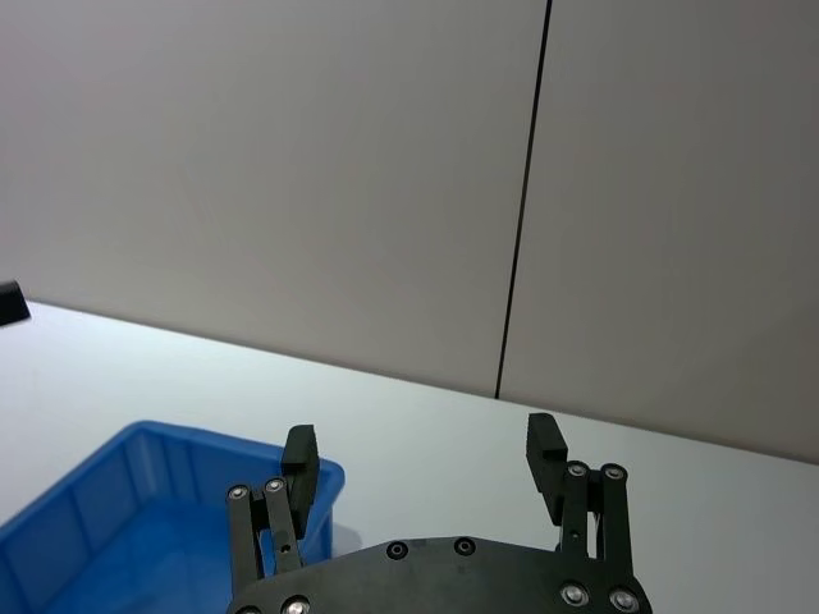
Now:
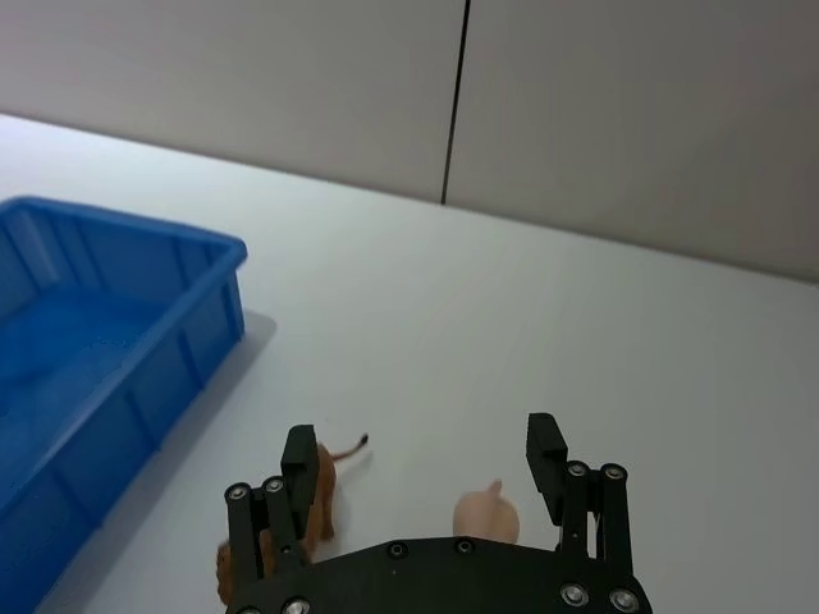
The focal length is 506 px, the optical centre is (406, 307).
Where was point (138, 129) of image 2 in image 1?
[216, 327]
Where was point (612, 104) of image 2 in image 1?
[651, 316]
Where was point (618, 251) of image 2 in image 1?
[672, 444]
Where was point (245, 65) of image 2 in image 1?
[319, 279]
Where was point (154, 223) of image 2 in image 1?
[258, 446]
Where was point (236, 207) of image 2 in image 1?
[308, 406]
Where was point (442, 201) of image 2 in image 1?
[496, 395]
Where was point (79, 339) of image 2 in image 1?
[179, 559]
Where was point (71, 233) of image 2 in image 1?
[179, 453]
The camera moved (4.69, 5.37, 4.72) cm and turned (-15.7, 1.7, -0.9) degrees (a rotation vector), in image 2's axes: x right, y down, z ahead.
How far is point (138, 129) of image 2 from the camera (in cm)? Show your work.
In image 1: (216, 327)
Lens distortion: small
With the camera's turn undone = (216, 327) rotated by (15.7, -1.7, 0.9) degrees = (194, 182)
Disparity in x = 194 - 138 = 56 px
Pixels from centre = 194 - 406 = -212 px
Depth = (focal length * move right - pixels from centre * move ahead) / disparity = (506 * 4.69 - (-212) * 4.72) / 56 = (2373.14 - (-1000.64)) / 56 = 3373.78 / 56 = 60.2 cm
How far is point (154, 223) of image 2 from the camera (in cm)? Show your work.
In image 1: (258, 446)
Lens distortion: small
With the camera's turn undone = (258, 446) rotated by (15.7, -1.7, 0.9) degrees = (246, 302)
Disparity in x = 246 - 154 = 92 px
Pixels from centre = 246 - 406 = -160 px
Depth = (focal length * move right - pixels from centre * move ahead) / disparity = (506 * 4.69 - (-160) * 4.72) / 92 = (2373.14 - (-755.2)) / 92 = 3128.34 / 92 = 34.0 cm
